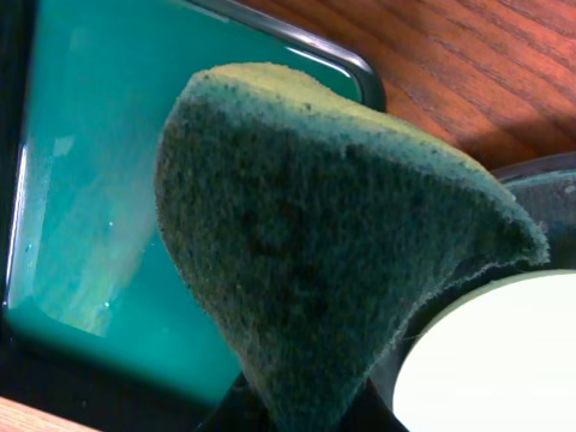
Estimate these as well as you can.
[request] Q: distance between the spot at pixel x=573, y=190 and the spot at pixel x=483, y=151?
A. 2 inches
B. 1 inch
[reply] A
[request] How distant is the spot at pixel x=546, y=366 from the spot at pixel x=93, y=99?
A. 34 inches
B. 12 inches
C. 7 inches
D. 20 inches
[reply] B
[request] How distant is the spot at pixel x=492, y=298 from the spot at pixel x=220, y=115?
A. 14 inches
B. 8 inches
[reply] B
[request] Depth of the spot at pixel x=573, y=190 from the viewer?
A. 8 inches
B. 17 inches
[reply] A
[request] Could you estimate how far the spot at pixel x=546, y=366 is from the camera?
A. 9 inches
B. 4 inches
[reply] A
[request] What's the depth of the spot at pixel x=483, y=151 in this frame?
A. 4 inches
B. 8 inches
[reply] B
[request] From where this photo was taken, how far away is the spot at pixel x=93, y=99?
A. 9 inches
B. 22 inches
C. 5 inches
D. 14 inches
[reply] A
